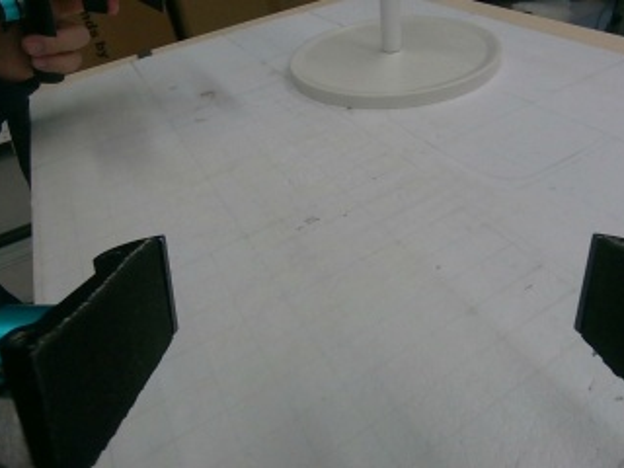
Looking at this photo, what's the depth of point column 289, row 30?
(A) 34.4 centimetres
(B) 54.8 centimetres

B

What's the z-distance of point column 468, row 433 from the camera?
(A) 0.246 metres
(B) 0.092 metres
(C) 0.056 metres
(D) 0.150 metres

D

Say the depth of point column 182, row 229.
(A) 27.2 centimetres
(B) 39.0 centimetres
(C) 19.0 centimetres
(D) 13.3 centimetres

A

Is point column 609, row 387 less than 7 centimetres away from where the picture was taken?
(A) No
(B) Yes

A

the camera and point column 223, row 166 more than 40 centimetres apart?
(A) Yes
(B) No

B

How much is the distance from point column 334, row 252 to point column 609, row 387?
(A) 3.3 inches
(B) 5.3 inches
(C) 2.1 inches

B

